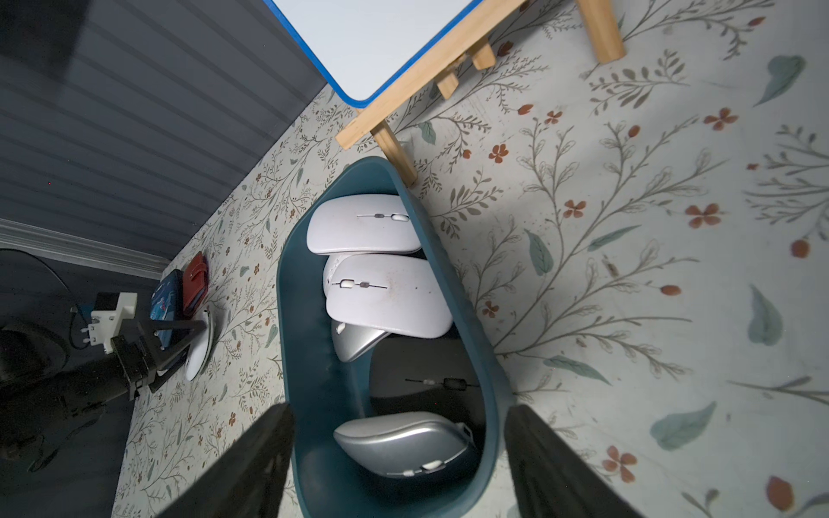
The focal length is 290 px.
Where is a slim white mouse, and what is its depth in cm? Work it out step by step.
Location: (361, 222)
Edges: (362, 194), (363, 252)
Apparent span = sqrt((363 - 362)^2 + (252 - 194)^2) = 58 px
Physical span ≈ 5.2 cm
Depth = focal length * physical span / apparent span = 290 * 5.2 / 58 = 26.0 cm
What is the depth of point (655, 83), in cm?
19.0
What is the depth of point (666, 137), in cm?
17.9
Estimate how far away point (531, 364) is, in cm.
19.1
